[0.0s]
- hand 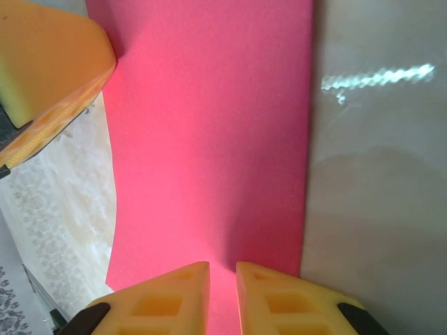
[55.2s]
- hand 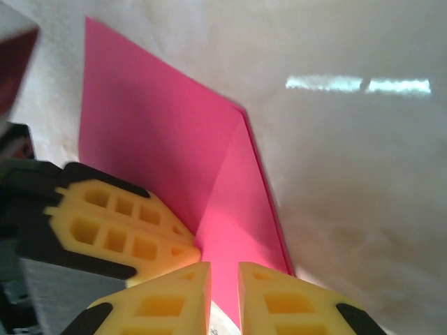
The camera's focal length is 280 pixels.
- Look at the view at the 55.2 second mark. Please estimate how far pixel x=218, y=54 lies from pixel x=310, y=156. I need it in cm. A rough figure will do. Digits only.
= 4
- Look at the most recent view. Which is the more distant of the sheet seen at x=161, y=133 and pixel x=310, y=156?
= sheet seen at x=161, y=133
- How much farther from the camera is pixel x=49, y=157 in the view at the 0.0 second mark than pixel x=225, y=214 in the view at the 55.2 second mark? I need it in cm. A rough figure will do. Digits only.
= 9
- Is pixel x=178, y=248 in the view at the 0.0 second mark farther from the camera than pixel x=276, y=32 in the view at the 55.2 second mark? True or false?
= True
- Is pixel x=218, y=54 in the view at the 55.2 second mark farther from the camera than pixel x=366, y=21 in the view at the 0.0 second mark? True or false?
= True
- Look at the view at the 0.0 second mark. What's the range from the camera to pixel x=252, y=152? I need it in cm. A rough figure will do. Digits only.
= 7
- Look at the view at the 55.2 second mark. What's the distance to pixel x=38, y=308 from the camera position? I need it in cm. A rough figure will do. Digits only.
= 8
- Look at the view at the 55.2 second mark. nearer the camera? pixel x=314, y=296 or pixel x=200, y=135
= pixel x=314, y=296
